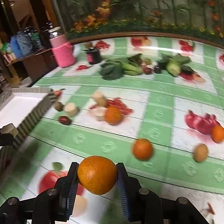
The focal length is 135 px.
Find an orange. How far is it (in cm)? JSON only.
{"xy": [97, 174], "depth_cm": 9.7}
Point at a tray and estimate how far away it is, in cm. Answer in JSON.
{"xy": [27, 103], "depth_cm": 37.2}
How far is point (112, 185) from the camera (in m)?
0.102
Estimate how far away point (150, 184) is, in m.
0.162
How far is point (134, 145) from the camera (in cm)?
18.2
